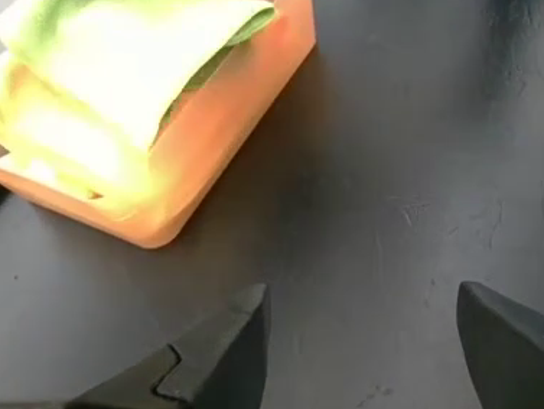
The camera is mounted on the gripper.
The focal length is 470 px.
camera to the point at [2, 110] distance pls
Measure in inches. 13.6 inches
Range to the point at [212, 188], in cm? 34.9 centimetres
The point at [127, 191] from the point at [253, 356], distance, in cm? 24.2 centimetres
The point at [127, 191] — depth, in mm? 310 millimetres
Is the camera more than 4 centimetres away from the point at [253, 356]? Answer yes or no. yes
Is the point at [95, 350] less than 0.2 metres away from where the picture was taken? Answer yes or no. no
